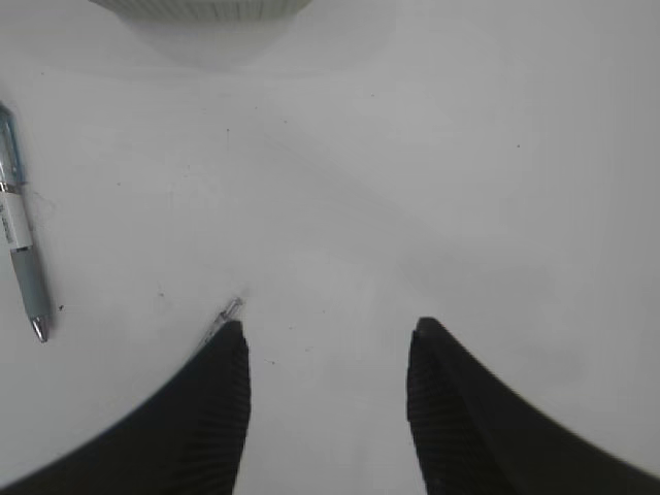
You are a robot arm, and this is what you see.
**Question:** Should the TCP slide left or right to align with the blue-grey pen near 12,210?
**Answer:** left

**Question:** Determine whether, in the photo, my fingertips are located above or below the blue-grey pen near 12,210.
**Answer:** below

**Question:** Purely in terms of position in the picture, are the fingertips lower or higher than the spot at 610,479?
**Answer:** higher

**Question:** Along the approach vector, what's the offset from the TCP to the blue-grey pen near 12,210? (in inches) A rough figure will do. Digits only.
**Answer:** 7

